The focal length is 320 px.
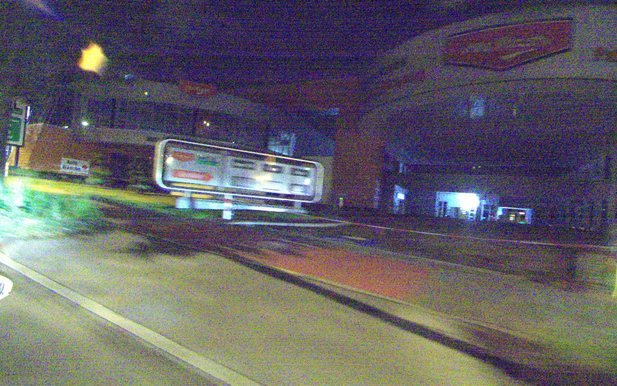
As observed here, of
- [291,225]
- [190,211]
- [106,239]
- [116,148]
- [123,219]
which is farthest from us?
[116,148]

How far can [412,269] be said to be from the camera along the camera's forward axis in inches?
276

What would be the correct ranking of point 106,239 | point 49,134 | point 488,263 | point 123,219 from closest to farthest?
1. point 106,239
2. point 488,263
3. point 123,219
4. point 49,134

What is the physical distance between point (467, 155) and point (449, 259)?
155 feet

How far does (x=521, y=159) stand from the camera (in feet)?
162

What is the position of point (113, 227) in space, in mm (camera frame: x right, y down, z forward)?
(-5220, 653, 8443)

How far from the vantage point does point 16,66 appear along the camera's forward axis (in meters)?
8.95

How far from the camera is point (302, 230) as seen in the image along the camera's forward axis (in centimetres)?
1165

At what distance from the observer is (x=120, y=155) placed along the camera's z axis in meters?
41.9

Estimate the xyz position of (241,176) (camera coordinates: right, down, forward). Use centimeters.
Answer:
(-331, -120, 1544)

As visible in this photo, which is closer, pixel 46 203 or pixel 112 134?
pixel 46 203

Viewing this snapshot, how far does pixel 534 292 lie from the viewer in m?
6.09

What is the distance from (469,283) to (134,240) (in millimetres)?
7230

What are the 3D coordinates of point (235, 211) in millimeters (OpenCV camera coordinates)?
(-3461, 435, 14726)

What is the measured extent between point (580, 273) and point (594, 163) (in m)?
51.9

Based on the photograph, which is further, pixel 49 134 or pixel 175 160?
pixel 49 134

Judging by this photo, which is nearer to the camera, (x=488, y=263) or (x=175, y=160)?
(x=488, y=263)

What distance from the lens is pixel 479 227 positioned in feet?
67.2

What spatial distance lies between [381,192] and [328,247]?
36.5 m

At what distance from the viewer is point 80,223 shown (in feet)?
25.6

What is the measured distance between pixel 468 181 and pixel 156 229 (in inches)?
1978

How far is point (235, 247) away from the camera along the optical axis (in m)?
7.45

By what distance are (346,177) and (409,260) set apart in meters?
35.7
